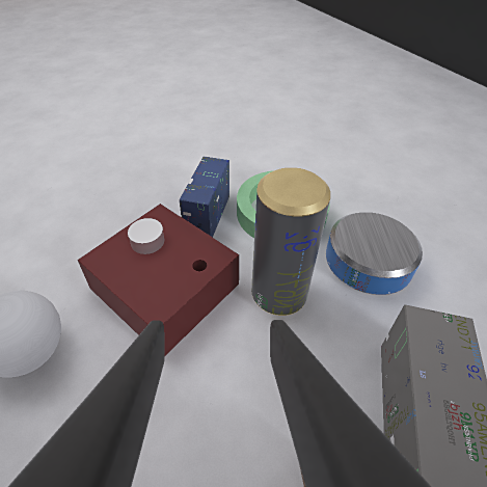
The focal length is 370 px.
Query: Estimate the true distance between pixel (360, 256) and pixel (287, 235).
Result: 118 mm.
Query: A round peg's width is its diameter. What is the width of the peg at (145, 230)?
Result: 32 mm.
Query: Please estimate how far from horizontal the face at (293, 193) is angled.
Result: 0 deg.
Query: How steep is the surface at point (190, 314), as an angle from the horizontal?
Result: 90 deg.
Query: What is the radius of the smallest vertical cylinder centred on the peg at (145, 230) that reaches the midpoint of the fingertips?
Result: 188 mm.
